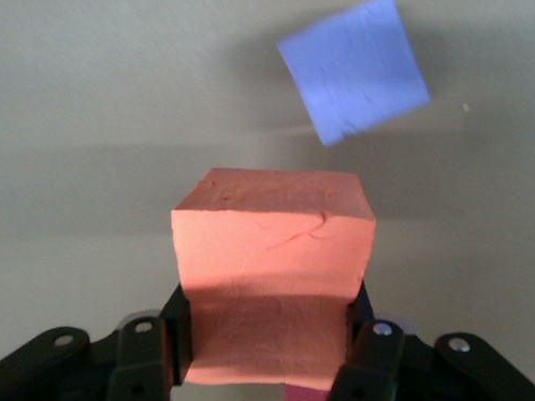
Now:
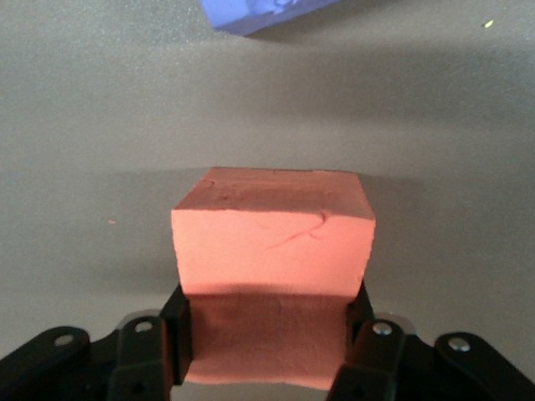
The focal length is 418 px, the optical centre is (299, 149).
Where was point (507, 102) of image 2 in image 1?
[480, 153]
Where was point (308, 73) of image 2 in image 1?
[358, 145]
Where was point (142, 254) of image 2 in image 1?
hidden
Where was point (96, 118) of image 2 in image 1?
hidden
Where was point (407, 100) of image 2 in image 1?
[419, 157]
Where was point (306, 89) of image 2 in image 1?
[358, 155]
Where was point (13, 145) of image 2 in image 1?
[176, 201]
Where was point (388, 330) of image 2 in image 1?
on the gripper
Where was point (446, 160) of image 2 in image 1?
[445, 190]
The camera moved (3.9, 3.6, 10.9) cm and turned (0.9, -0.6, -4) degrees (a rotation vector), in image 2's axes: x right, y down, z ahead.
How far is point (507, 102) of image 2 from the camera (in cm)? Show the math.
Match in image 1: (480, 153)
Lens distortion: small
Corrected for the turn = (480, 153) rotated by (-0.9, 0.6, 4) degrees = (484, 172)
Shift in y = 172 - 102 = 70 px
Pixels from centre = 172 - 149 = 23 px
Depth = (focal length × move down - pixels from centre × move ahead) / shift = (418 × 3.6 - 23 × 10.9) / 70 = (1504.8 - 250.7) / 70 = 1254.1 / 70 = 17.9 cm
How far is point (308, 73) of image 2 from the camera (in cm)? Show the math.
Match in image 1: (358, 145)
Lens distortion: small
Corrected for the turn = (358, 145) rotated by (-0.9, 0.6, 4) degrees = (362, 156)
Shift in y = 156 - 73 = 83 px
Pixels from centre = 156 - 149 = 7 px
Depth = (focal length × move down - pixels from centre × move ahead) / shift = (418 × 3.6 - 7 × 10.9) / 83 = (1504.8 - 76.3) / 83 = 1428.5 / 83 = 17.2 cm
